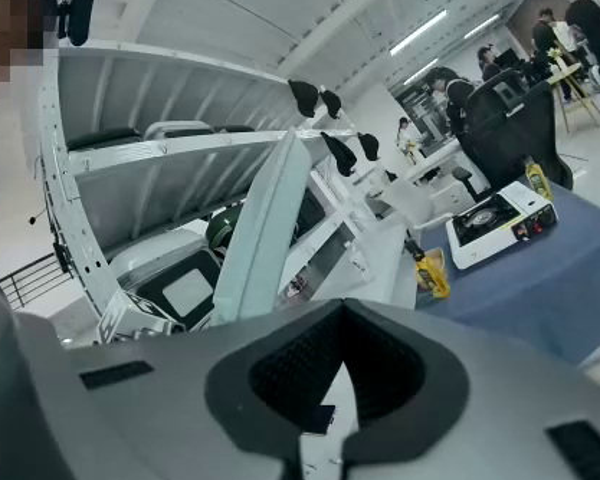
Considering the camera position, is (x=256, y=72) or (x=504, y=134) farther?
(x=256, y=72)

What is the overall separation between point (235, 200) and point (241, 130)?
1.436 feet

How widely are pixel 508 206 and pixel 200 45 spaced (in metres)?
2.498

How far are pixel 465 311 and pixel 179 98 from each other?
1339 mm

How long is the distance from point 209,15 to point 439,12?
10.816 ft

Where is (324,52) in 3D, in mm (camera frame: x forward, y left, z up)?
(2354, -224, 2610)

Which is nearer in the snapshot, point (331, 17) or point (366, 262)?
point (366, 262)

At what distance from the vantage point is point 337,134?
4.279ft

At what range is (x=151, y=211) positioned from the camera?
80.4cm

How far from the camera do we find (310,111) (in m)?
1.153

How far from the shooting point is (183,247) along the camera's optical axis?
0.587 metres

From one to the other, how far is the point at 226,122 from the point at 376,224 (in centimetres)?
151.0

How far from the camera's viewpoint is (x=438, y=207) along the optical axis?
1.604m

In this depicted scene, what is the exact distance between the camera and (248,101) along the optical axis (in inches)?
45.61

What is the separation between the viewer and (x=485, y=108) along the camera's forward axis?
57.1 cm

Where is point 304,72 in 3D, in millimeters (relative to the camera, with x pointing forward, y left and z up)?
(2646, 41, 2444)

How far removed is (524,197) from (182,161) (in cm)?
107.3

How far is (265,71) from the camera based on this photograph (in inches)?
85.70

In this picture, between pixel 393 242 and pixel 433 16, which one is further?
pixel 433 16

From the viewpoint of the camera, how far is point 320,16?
1.681 m

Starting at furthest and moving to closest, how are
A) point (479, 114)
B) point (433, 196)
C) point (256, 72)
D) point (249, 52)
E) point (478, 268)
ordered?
point (249, 52)
point (433, 196)
point (256, 72)
point (479, 114)
point (478, 268)

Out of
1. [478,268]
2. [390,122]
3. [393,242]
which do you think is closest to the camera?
[478,268]

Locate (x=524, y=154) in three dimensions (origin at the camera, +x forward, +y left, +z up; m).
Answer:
(0.611, -1.015, 0.352)
